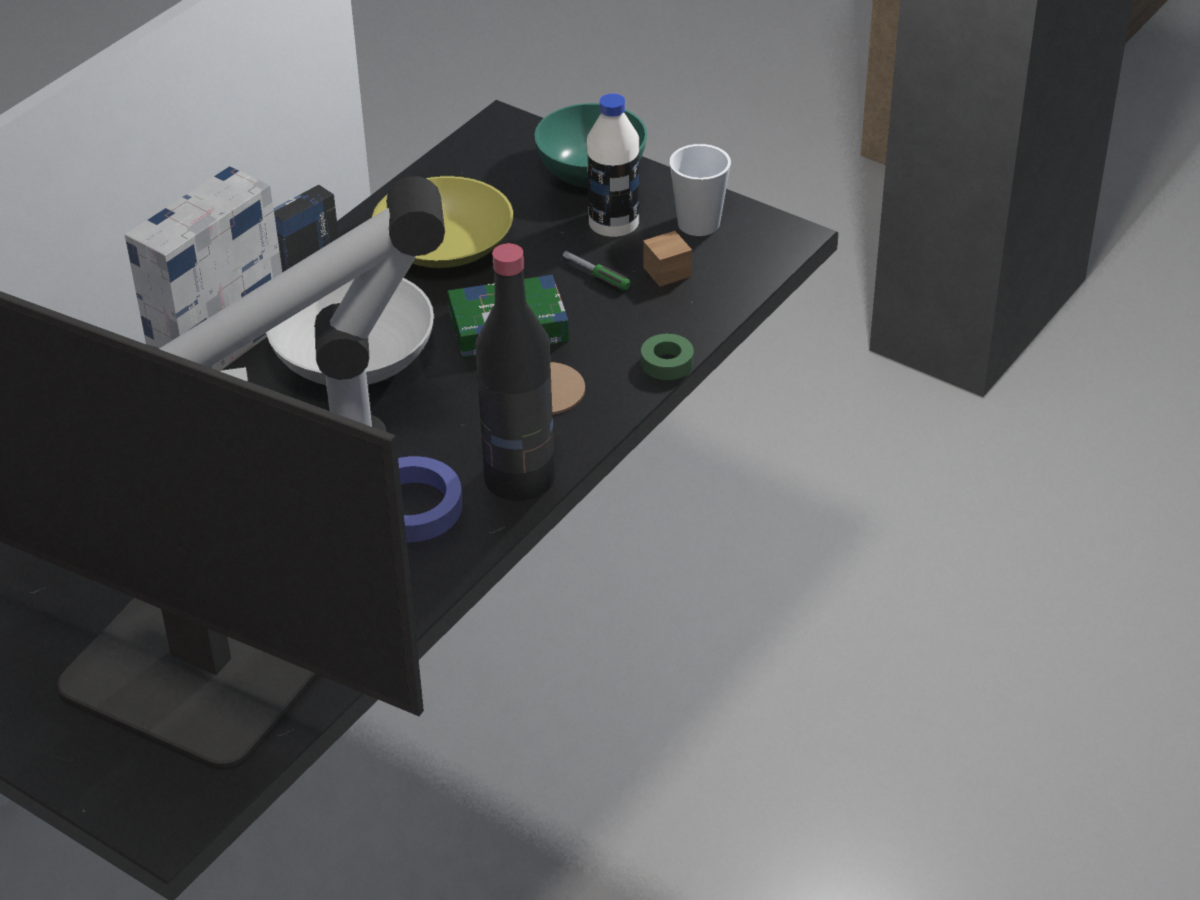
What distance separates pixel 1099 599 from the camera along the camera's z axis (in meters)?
3.305

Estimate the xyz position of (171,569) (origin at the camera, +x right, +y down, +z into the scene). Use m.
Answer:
(-0.400, 0.112, 2.061)

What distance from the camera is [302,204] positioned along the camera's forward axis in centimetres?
261.2

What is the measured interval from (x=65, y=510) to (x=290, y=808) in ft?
3.419

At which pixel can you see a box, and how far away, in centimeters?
[203, 256], 241.0 centimeters

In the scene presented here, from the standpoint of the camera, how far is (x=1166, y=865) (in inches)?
115.79

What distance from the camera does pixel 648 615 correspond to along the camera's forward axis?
3293mm

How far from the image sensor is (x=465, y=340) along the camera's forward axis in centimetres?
251.1

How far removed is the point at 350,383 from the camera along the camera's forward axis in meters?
2.312

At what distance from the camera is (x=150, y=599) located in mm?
2113

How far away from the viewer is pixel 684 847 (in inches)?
117.09

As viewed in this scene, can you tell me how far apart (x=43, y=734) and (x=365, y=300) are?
1.746ft

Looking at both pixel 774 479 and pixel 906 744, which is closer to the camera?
pixel 906 744

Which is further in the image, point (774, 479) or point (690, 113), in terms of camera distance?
point (690, 113)

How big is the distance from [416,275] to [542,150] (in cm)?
23.6

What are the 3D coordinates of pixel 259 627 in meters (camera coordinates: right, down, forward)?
(-0.316, 0.165, 2.048)

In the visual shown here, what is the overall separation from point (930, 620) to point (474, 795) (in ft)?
2.421

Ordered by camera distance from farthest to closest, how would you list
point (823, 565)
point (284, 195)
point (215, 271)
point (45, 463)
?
1. point (823, 565)
2. point (284, 195)
3. point (215, 271)
4. point (45, 463)

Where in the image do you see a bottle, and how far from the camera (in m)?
(514, 388), 2.244 m
